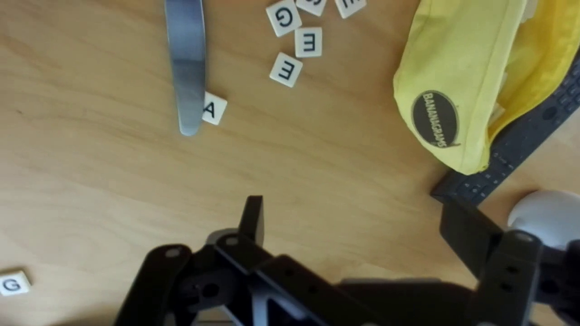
<question>would the tile near 287,68 be more than 2 inches across
(yes/no)</question>
<answer>No.</answer>
<question>Guess how far the tile near 287,68 is from the lens.</question>
<answer>9 inches.</answer>
<question>From where this photo was taken, how far away is the yellow pouch?</question>
<answer>8 inches.</answer>
